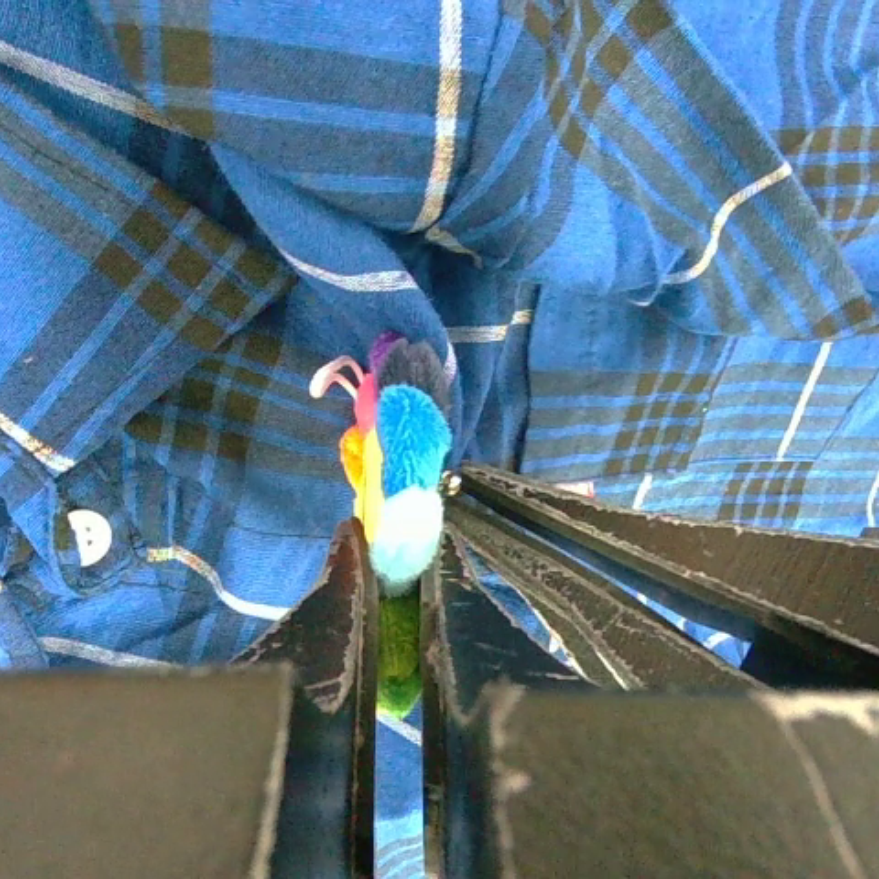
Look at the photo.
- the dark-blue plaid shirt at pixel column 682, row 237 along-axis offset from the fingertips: 5.6 cm
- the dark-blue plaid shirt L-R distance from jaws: right by 6.2 cm
